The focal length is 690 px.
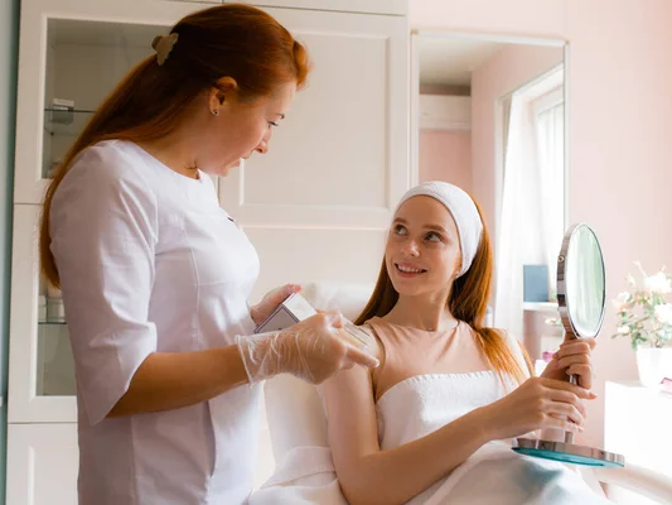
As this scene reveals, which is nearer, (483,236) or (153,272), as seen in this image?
(153,272)

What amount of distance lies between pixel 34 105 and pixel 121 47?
0.33m

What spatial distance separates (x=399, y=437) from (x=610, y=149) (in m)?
2.11

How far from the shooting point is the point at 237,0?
7.20 feet

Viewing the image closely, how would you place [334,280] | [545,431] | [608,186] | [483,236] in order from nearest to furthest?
[545,431], [483,236], [334,280], [608,186]

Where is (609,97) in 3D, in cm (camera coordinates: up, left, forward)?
(65, -116, 297)

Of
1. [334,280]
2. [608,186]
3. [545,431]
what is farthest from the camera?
[608,186]

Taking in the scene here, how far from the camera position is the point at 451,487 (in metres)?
1.20

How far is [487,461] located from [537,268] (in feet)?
5.63

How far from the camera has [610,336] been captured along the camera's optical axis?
2927mm

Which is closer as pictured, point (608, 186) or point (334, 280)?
point (334, 280)

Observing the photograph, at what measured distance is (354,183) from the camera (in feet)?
7.36

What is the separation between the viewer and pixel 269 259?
2183 millimetres

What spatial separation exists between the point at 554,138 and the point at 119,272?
7.80 ft

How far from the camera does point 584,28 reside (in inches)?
116

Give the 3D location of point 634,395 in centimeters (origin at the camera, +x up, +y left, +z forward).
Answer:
(-52, -110, 257)

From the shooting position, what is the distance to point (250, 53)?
1.04 meters

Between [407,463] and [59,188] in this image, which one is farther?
[407,463]

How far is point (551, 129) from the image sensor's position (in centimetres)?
288

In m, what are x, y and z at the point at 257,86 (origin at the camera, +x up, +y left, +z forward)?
(0.25, 0.12, 1.05)

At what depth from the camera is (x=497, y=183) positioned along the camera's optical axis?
2.78m

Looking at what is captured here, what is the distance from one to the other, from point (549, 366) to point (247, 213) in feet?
3.98

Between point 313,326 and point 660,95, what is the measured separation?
2.59m
